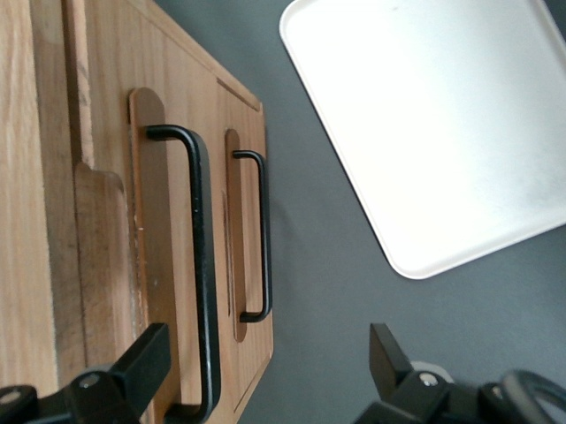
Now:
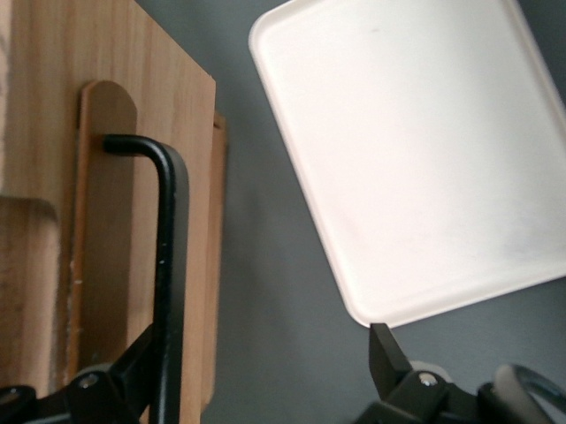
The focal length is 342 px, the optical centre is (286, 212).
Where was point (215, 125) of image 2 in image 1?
[256, 110]
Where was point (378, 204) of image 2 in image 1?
[410, 168]
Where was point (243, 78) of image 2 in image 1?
[276, 63]
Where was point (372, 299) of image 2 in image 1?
[411, 252]
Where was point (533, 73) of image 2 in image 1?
[547, 34]
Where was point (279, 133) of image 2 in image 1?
[314, 112]
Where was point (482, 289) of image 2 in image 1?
[509, 235]
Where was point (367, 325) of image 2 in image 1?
[408, 276]
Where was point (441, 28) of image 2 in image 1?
[458, 0]
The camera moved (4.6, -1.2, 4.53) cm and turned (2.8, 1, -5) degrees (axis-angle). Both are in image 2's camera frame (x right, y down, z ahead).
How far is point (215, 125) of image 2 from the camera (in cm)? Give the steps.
In image 1: (256, 110)
Lens distortion: small
Corrected for the turn = (256, 110) rotated by (-2.8, -1, 5) degrees = (259, 125)
Disparity in x = 259 − 215 = 44 px
Pixels from centre = 259 − 286 = -27 px
Depth = (focal length × move right − pixels from centre × move ahead) ÷ disparity = (342 × 4.6 − (-27) × 4.53) ÷ 44 = (1573.2 − (-122.31)) ÷ 44 = 1695.51 ÷ 44 = 38.5 cm
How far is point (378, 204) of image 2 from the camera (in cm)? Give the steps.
In image 1: (410, 168)
Lens distortion: small
Corrected for the turn = (410, 168) rotated by (-2.8, -1, 5) degrees = (405, 196)
Disparity in x = 405 − 378 = 27 px
Pixels from centre = 405 − 286 = 119 px
Depth = (focal length × move right − pixels from centre × move ahead) ÷ disparity = (342 × 4.6 − 119 × 4.53) ÷ 27 = (1573.2 − 539.07) ÷ 27 = 1034.13 ÷ 27 = 38.3 cm
